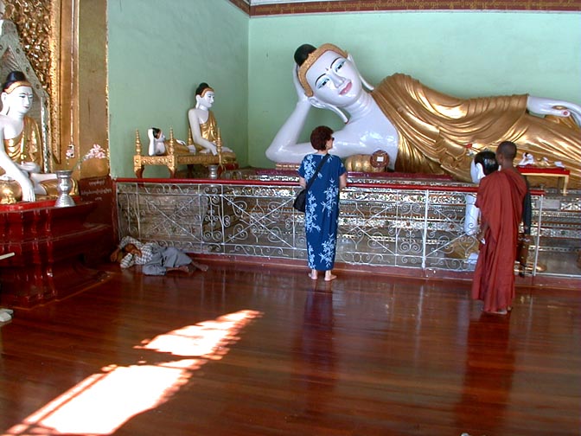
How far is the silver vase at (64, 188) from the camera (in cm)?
299.0
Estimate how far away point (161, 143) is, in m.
4.039
